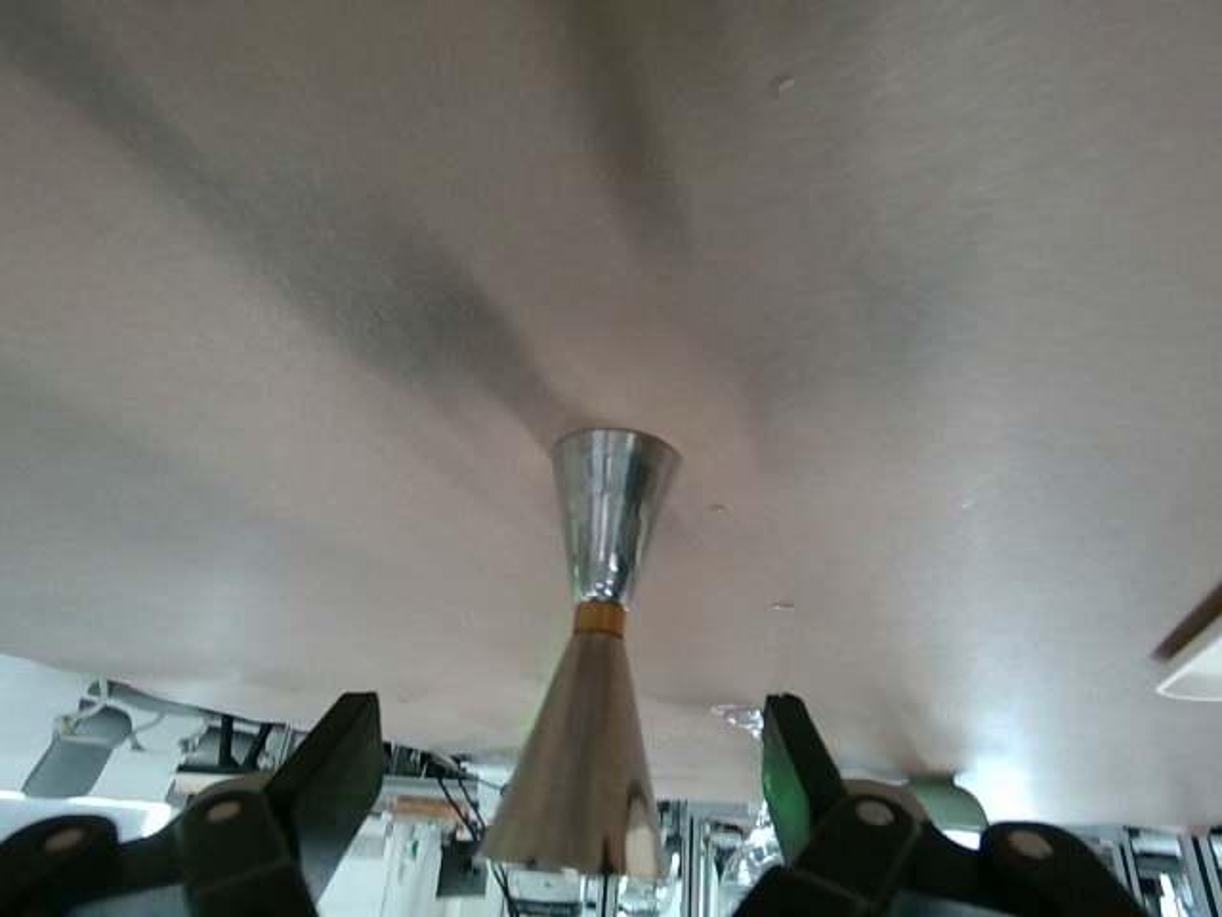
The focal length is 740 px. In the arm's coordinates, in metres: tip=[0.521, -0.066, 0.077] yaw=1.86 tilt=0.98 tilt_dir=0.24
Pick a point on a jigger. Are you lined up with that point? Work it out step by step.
Jigger: pixel (598, 648)
Where the gripper would land if it went straight down: (570, 746)
Gap right in the picture ≈ 0.003 m
Gap up in the picture ≈ -0.020 m, after correcting for the viewing angle (in raw pixels, the point is above the landing spot)
Picture right, in the arm's axes = (cos(yaw), sin(yaw)) = (cos(1.86), sin(1.86)) = (-0.285, 0.958)
Picture up, in the arm's axes = (-sin(yaw), cos(yaw)) = (-0.958, -0.285)
Move = gap right × picture right + gap up × picture up = 0.003 × (-0.285, 0.958) + (-0.020) × (-0.958, -0.285) = (0.018, 0.009) m
New position = tip + move = (0.521, -0.066) + (0.018, 0.009) = (0.539, -0.057) m
Distance to move = √(0.018² + 0.009²) = 0.02012 m
Lined up (within 0.02 m)? 0.02012 ≥ 0.02, so no
